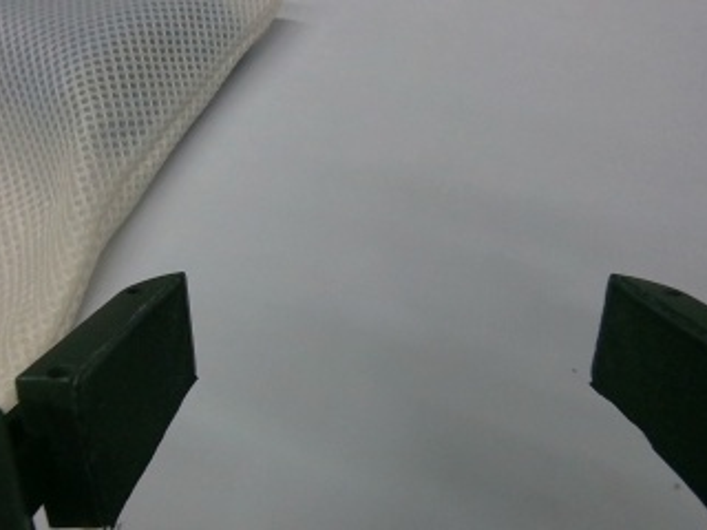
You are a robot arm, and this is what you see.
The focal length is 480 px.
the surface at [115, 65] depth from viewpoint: 19.8 centimeters
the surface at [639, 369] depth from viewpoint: 8.6 centimeters
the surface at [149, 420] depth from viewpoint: 7.9 centimeters
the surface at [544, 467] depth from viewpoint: 14.8 centimeters
